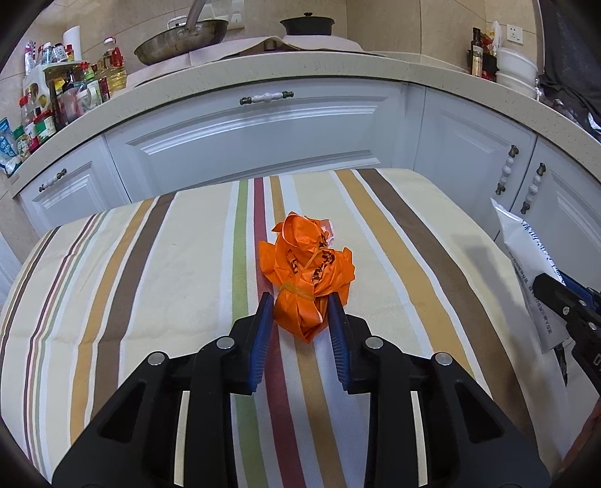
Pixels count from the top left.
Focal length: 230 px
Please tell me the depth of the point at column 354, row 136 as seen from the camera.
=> 57.1 centimeters
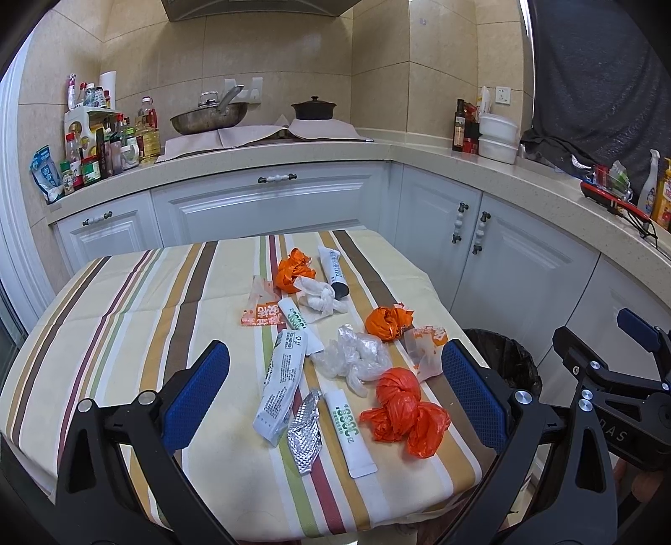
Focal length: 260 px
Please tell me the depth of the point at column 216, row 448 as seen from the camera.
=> 17.2 centimeters
